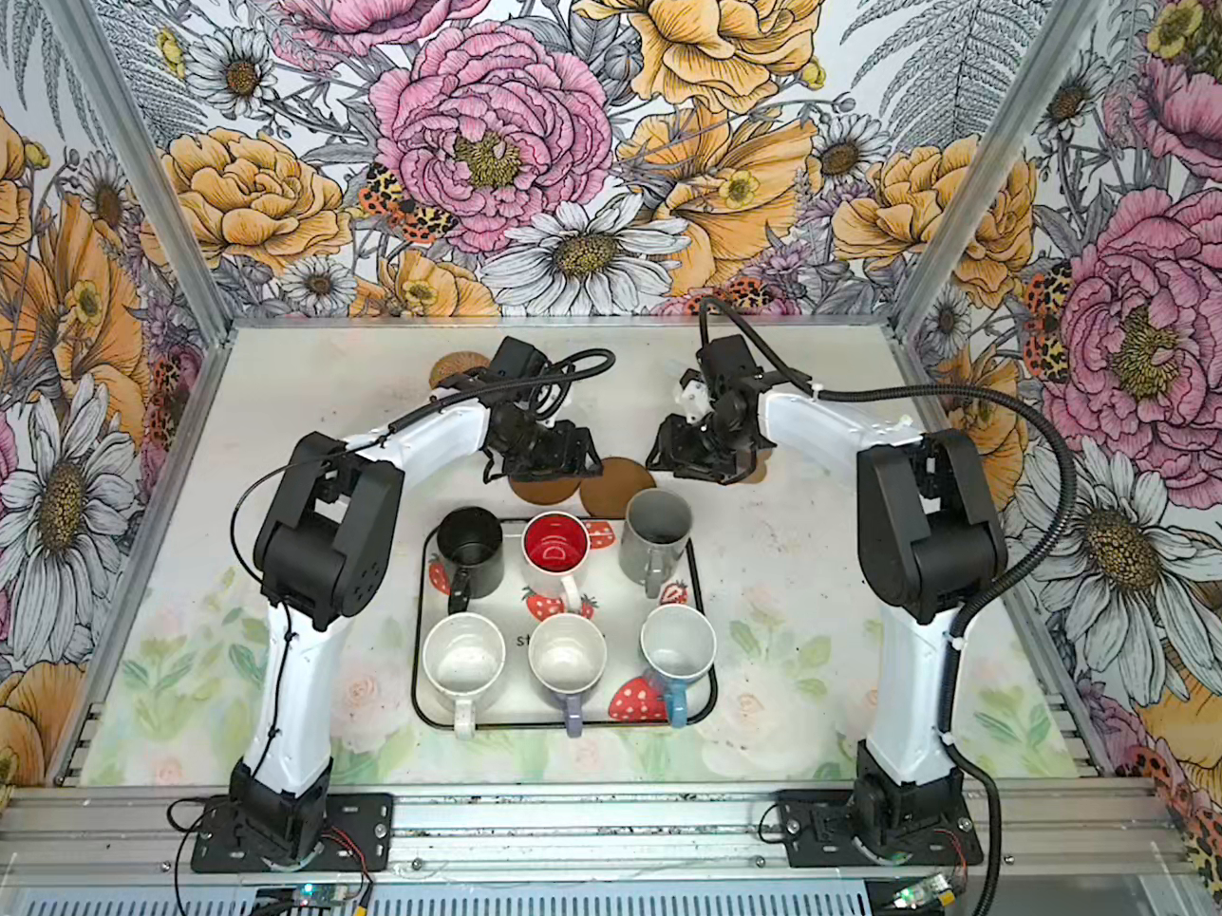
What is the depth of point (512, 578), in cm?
94.2
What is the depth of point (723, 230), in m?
1.152
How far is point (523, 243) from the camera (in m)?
1.167
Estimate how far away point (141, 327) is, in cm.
105.2
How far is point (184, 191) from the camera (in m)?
1.089
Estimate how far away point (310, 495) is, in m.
0.576
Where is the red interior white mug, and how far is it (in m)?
(554, 545), 0.949 m
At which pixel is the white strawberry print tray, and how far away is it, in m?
(617, 604), 0.929 m
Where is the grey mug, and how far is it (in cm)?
(651, 544), 84.1 cm
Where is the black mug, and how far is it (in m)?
(470, 541), 0.933 m
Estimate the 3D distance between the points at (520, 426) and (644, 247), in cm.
46.8
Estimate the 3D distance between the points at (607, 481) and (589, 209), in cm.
42.1
